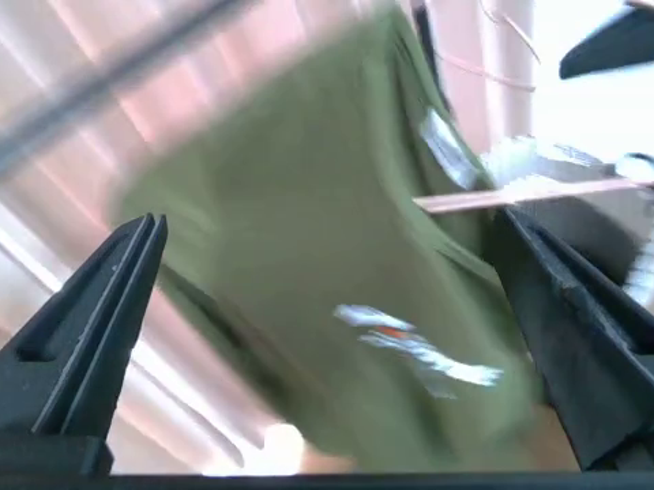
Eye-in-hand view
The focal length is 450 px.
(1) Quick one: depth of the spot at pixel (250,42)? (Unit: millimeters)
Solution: 713 millimetres
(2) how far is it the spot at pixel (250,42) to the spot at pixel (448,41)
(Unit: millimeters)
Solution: 499 millimetres
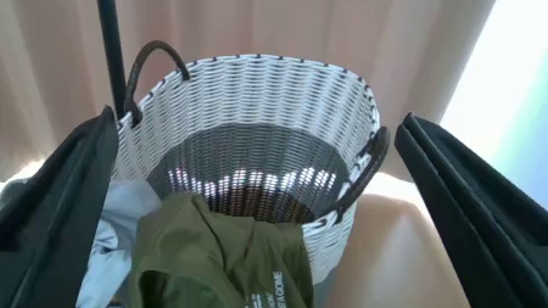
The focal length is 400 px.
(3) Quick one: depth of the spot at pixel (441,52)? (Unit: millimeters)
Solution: 908 millimetres
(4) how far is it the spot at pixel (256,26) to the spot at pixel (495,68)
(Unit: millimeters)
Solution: 484 millimetres
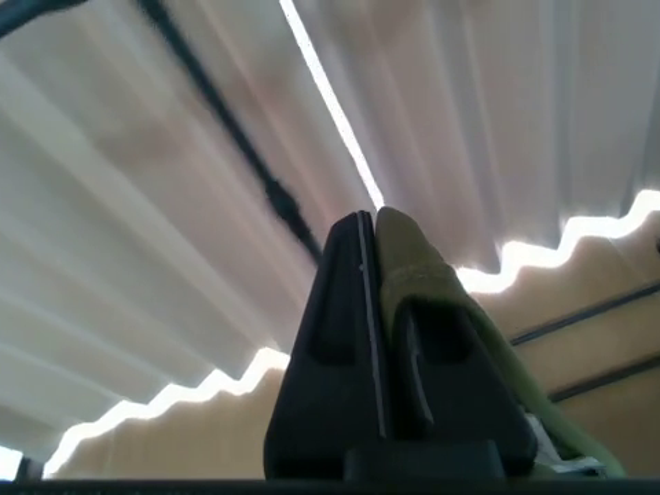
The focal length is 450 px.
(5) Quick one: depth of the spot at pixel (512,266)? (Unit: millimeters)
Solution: 1164 millimetres
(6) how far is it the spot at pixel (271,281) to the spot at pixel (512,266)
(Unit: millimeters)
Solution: 626 millimetres
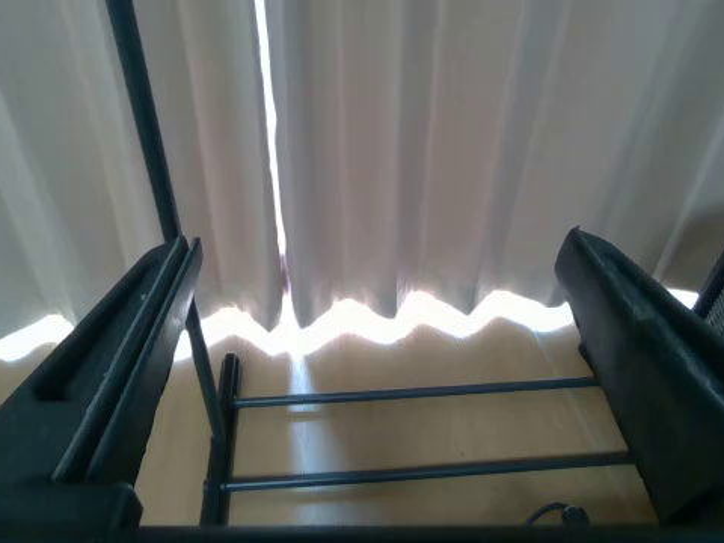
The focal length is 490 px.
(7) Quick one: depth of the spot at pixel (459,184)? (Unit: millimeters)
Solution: 854 millimetres
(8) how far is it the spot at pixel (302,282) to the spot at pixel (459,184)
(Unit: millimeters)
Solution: 335 millimetres
